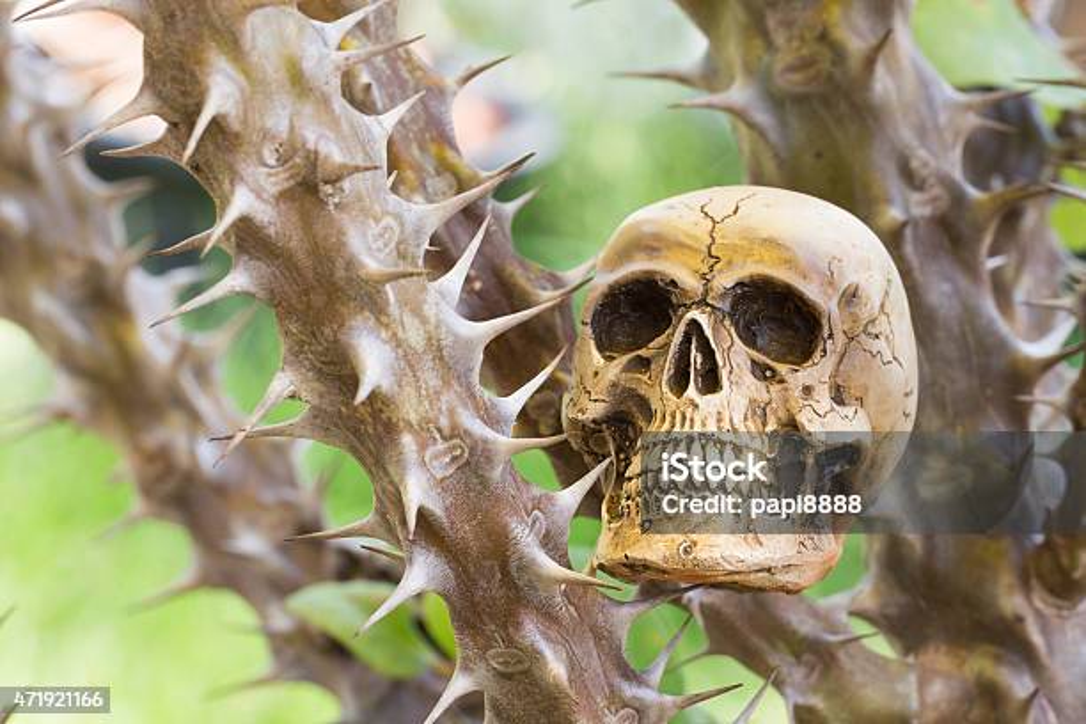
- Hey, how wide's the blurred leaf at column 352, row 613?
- 1.5 cm
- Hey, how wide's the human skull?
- 5.4 cm
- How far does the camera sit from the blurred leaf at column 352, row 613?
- 38.8 cm
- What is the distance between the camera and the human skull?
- 32.6 cm
